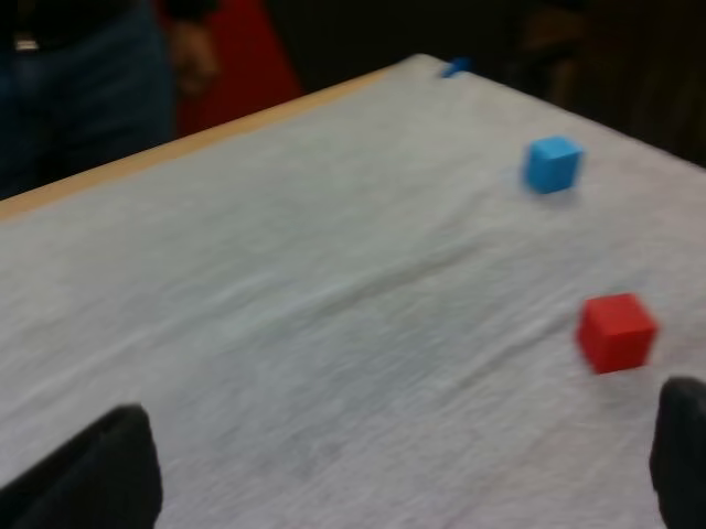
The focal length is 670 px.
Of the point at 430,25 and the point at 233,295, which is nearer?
the point at 233,295

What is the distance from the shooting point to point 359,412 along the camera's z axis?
18.64 inches

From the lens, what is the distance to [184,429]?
0.466 meters

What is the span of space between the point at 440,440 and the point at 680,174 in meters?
0.433

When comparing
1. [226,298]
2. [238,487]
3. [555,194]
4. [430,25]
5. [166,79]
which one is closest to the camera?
[238,487]

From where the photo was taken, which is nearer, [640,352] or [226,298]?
[640,352]

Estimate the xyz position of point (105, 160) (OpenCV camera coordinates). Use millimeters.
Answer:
(-323, -143, 834)

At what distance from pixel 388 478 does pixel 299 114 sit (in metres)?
0.559

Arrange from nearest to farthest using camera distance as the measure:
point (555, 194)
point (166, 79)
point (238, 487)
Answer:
1. point (238, 487)
2. point (555, 194)
3. point (166, 79)

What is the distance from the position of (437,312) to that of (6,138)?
520 mm

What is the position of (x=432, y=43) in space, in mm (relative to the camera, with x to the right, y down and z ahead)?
(135, -480, 1390)

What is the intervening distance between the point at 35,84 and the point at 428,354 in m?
0.527

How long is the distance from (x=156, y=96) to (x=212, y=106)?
12.62 inches

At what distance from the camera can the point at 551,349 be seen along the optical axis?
1.690ft

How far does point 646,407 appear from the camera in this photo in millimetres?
468

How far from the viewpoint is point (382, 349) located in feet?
1.713

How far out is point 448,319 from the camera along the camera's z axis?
547mm

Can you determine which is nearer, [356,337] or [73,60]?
[356,337]

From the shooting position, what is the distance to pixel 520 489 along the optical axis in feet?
1.381

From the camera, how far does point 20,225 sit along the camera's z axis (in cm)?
67.1

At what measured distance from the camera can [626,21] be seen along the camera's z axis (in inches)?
54.39

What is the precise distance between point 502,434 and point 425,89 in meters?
0.580

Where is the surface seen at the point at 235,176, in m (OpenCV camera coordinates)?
(-0.146, -0.110, 0.744)
